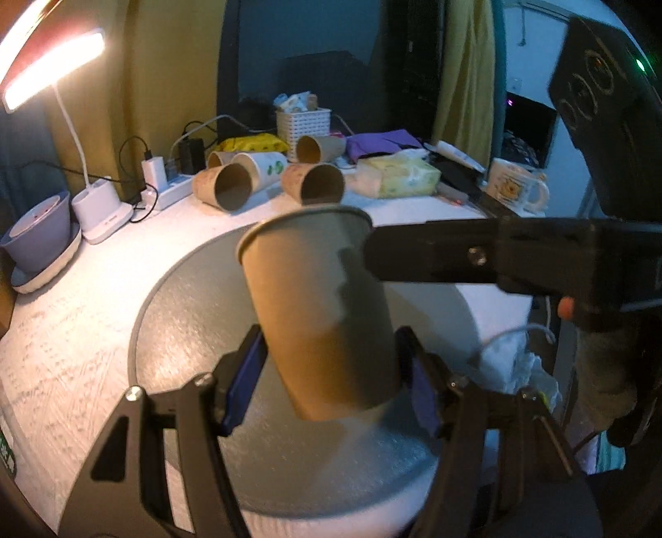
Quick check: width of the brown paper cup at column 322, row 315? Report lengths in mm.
My estimate is 52 millimeters.
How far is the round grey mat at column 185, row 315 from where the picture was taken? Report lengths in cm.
Maybe 19.8 centimeters.
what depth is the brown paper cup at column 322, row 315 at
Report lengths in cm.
That's 9.0 centimeters.
